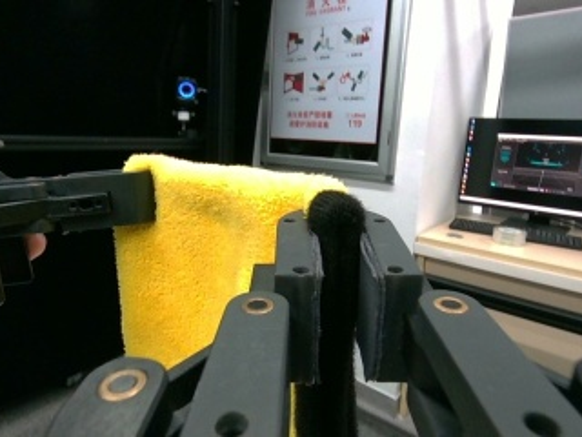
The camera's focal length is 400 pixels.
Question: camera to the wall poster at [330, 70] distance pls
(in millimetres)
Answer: The wall poster at [330, 70] sits about 1489 millimetres away.

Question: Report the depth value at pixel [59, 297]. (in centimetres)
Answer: I'd say 149.8 centimetres.

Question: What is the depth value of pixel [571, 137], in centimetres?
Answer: That's 138.6 centimetres.

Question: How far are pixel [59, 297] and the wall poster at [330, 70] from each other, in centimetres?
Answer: About 133.6 centimetres.

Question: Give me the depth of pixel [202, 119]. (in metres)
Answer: Roughly 1.546 metres from the viewpoint.

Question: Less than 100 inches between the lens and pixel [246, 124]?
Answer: yes

